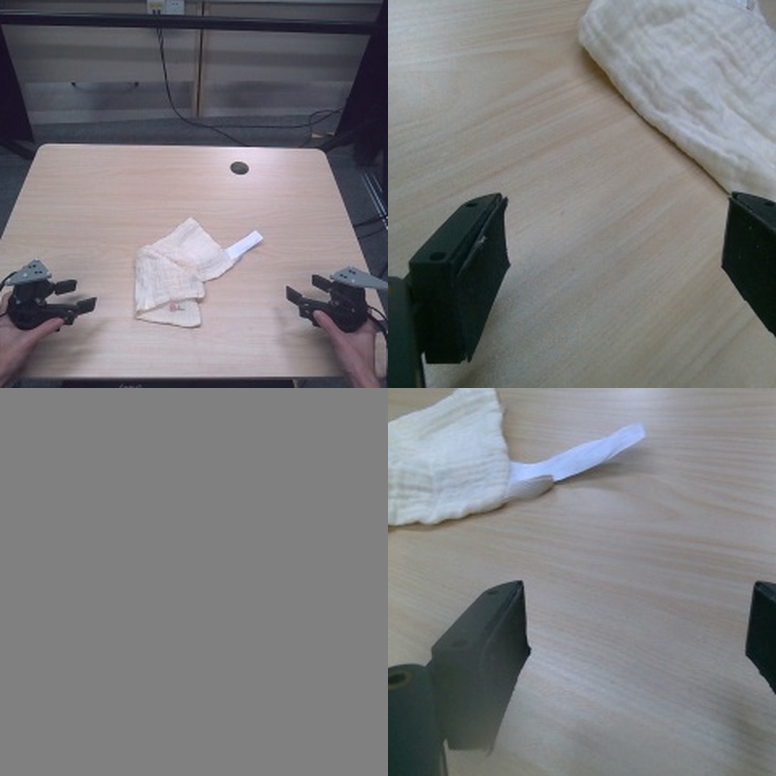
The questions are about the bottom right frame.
Which of these is closer to the viewer: the spot at pixel (642, 739) or the strap located at (579, 456)?
Answer:
spot at pixel (642, 739)
Can you tell how far the spot at pixel (582, 702) is from the camera? (Unit: cm) Just the number.
Answer:
13.0
Roughly how much farther back than the spot at pixel (665, 702) is the spot at pixel (770, 569)? (Unit: cm) Just the number.
Answer:
2.5
Distance, the strap located at (579, 456) to the spot at pixel (582, 702)? (Unit: cm) Just the number.
Answer:
15.7
I'd like the distance from the camera to the spot at pixel (605, 480). (Unit: cm) Just the number.
Answer:
21.2
Which is the more distant of the spot at pixel (636, 493) and the spot at pixel (576, 661)?
Answer:
spot at pixel (636, 493)
